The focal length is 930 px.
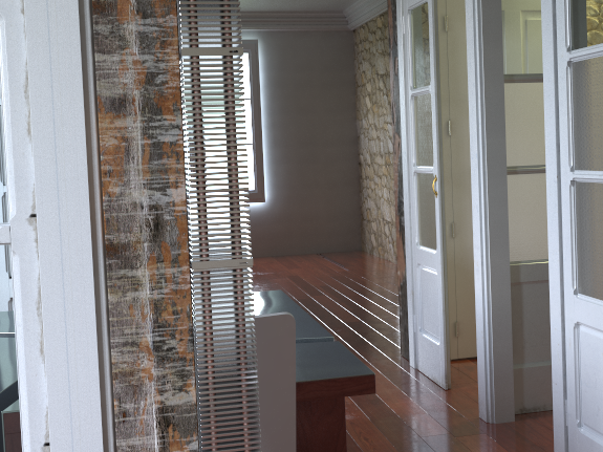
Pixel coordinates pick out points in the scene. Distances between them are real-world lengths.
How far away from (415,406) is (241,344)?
118 inches

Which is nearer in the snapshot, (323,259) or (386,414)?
(386,414)

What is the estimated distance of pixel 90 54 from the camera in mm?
1749

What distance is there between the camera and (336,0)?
10579 millimetres

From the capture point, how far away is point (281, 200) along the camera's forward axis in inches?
458

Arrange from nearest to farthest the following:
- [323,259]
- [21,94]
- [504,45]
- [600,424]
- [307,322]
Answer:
[21,94]
[600,424]
[307,322]
[504,45]
[323,259]

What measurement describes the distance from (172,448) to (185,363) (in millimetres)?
163

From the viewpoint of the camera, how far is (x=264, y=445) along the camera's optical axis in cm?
227

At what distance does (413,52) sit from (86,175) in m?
3.64

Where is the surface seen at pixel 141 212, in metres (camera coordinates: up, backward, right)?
(0.03, -1.76, -0.30)

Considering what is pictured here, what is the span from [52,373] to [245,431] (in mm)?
373

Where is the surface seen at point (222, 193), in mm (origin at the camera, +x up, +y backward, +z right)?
(63, -1804, -150)

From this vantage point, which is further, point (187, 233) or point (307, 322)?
point (307, 322)

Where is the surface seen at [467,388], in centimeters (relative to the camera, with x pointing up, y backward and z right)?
(-86, -491, 88)

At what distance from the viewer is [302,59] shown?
11.5 metres

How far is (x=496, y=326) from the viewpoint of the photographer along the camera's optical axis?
423 cm

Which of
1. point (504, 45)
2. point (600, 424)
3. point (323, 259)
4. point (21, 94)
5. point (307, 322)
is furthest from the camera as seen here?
point (323, 259)

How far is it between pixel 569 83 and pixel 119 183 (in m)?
2.06

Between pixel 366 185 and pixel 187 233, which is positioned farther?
pixel 366 185

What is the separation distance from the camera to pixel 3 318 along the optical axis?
69.7 inches

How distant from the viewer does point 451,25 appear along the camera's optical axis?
212 inches

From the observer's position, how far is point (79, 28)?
173 cm

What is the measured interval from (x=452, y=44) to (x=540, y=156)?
4.33ft
